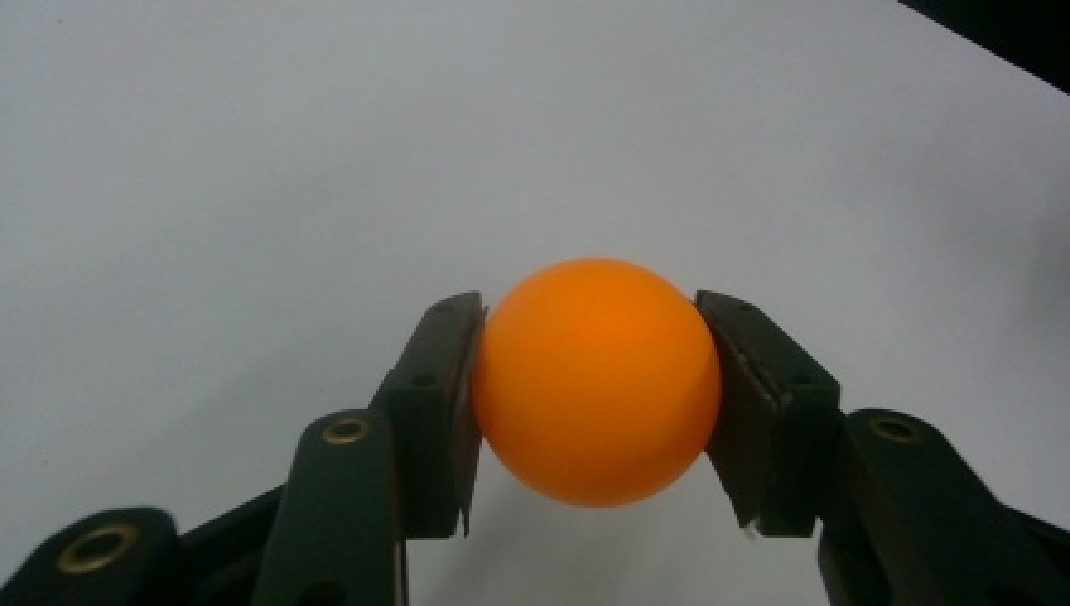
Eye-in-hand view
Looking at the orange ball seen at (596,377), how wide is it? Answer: 3.4 cm
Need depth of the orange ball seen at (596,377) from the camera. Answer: 6.8 cm
